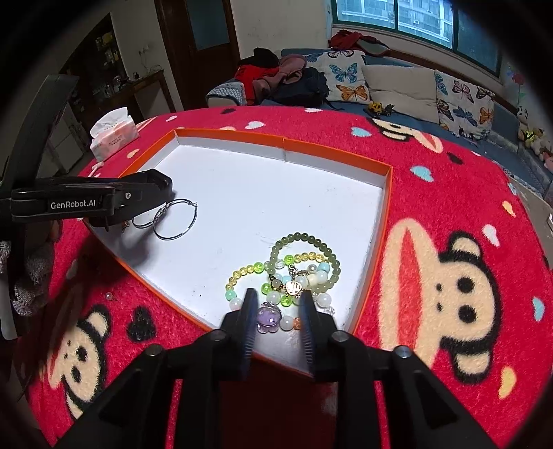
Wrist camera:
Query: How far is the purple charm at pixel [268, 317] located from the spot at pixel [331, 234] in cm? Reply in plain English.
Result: About 8.3 centimetres, straight-line.
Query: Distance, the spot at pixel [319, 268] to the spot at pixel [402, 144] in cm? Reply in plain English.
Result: Roughly 23.7 centimetres in a straight line.
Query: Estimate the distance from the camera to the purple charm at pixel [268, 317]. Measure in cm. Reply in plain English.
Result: I'd say 13.4 centimetres.
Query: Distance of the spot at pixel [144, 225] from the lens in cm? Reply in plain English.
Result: Looks like 19.6 centimetres.
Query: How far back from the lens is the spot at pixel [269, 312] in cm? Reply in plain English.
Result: 13.6 centimetres or so.
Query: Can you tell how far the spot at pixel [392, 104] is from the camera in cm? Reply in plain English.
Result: Maybe 107.6 centimetres.
